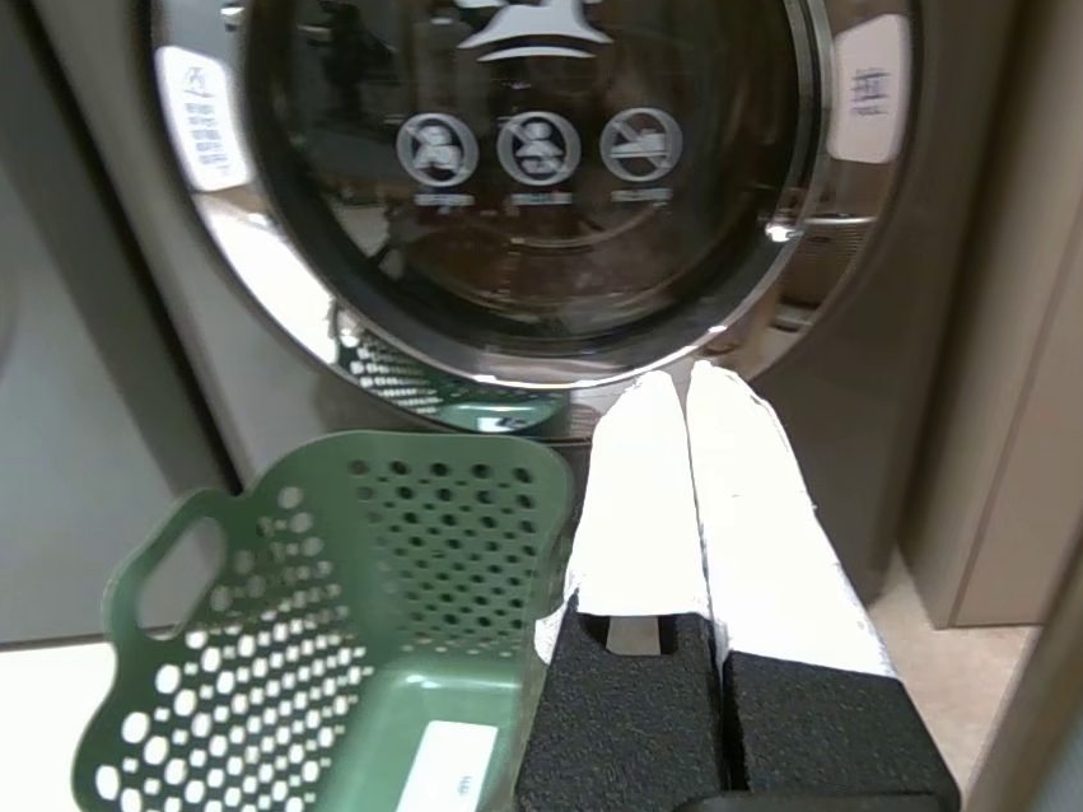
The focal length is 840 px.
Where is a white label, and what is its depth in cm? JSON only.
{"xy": [196, 80], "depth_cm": 56.9}
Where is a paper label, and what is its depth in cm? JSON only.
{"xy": [874, 46], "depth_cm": 55.9}
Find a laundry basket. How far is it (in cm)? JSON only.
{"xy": [309, 727], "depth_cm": 77.8}
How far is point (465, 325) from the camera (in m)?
0.691
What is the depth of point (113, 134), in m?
0.618
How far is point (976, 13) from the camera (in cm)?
56.2
